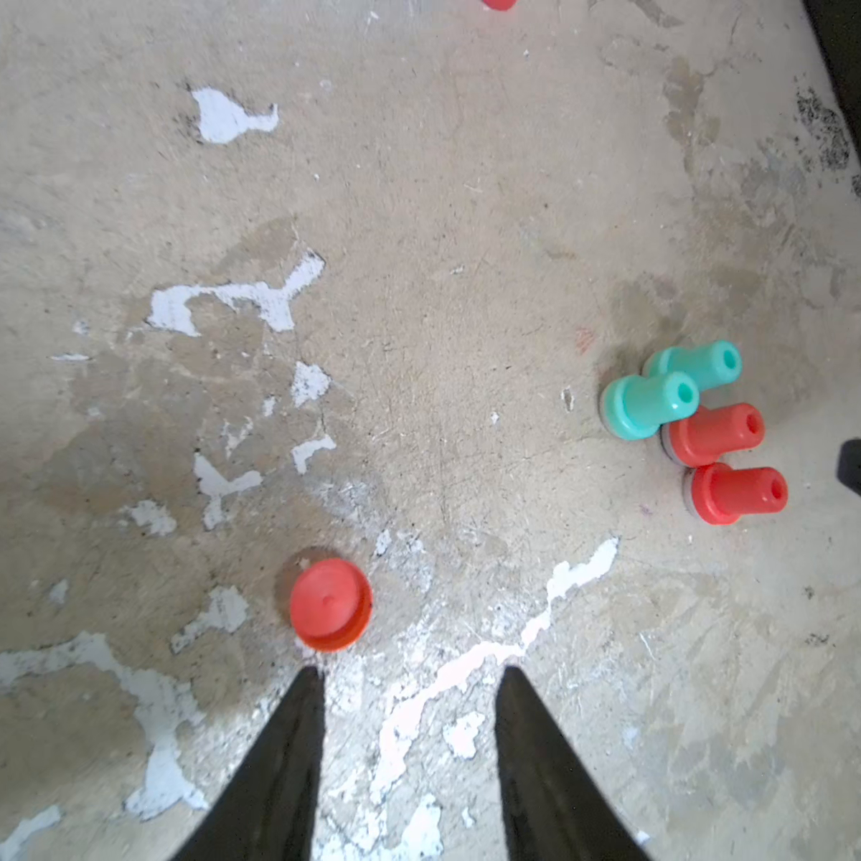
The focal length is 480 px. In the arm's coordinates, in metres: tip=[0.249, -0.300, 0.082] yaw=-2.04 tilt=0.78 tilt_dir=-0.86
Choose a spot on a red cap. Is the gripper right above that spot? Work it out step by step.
Red cap: at (331, 593)
Spot straight below the gripper: (342, 639)
Gap right in the image ≈ -0.003 m
Gap up in the image ≈ 0.013 m
Image right, in the arm's axes = (cos(yaw), sin(yaw)) = (cos(-2.04), sin(-2.04)) = (-0.452, -0.892)
Image up, in the arm's axes = (-sin(yaw), cos(yaw)) = (0.892, -0.452)
Move = gap right * image right + gap up * image up = -0.003 * (-0.452, -0.892) + 0.013 * (0.892, -0.452) = (0.013, -0.003) m
Target = tip + move = (0.249, -0.300) + (0.013, -0.003) = (0.262, -0.303) m
Distance to move = sqrt(0.013^2 + (-0.003)^2) = 0.013 m
Lined up (within 0.02 m)? 0.013 < 0.02, so yes
